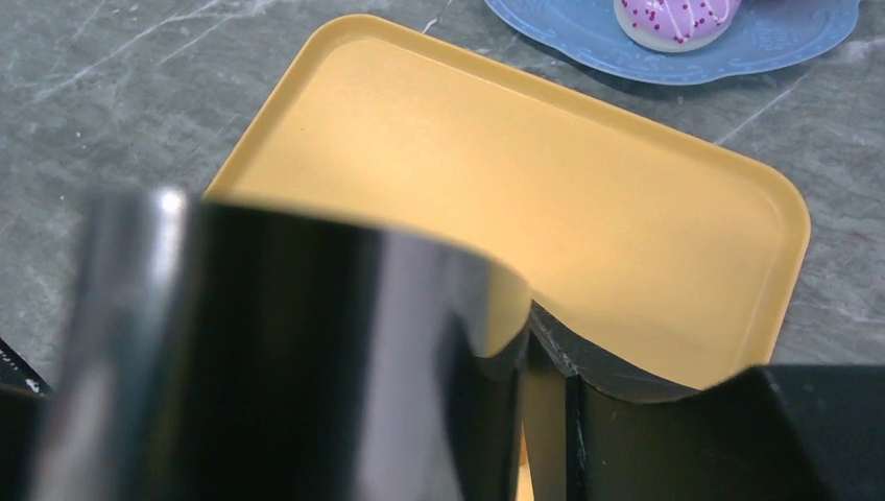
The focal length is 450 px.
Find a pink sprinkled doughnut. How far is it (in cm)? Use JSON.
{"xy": [668, 25], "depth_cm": 25.0}
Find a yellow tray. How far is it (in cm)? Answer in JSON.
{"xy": [407, 135], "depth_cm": 27.6}
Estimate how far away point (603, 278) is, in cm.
24.4
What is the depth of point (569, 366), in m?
0.09
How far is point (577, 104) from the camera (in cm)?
26.8
